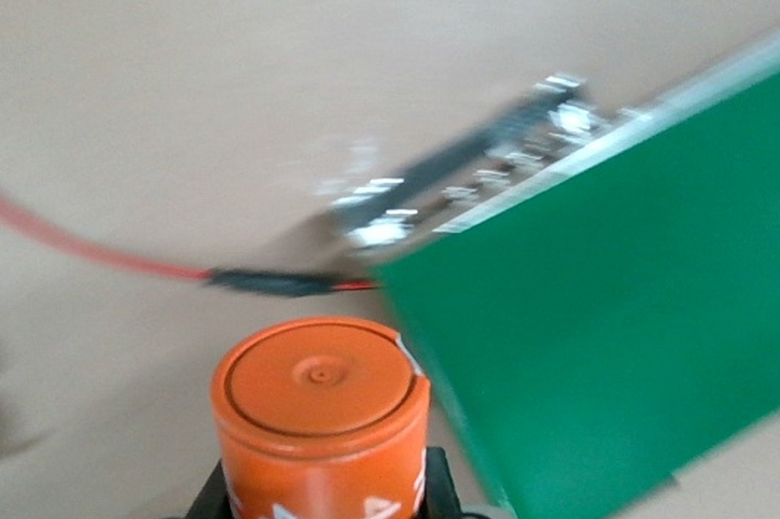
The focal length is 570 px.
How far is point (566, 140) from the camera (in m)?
0.239
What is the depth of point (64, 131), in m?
0.245
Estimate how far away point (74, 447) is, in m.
0.270
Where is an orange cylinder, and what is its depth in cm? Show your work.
Position in the image: (322, 397)
Edges: (223, 463), (423, 463)
Size in pixels = 423 - 223 = 200 px
True size ≈ 4.1 cm
Distance = focal length × true size / size in pixels = 570 × 4.1 / 200 = 11.7 cm
